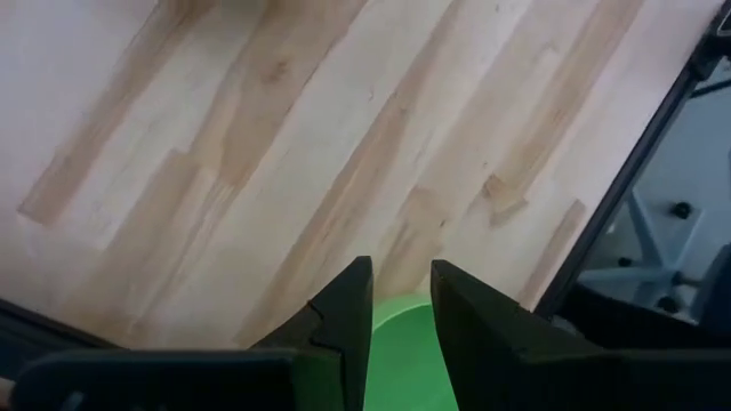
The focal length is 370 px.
What vertical jog, in the gripper's frame, puts the fingertips in line with the green bowl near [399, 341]? Use centimeters.
Answer: 11.8 down
What is the remaining forward travel for the fingers to reach the green bowl? Use centimeters. Leave out the unit.
Answer: 11.1
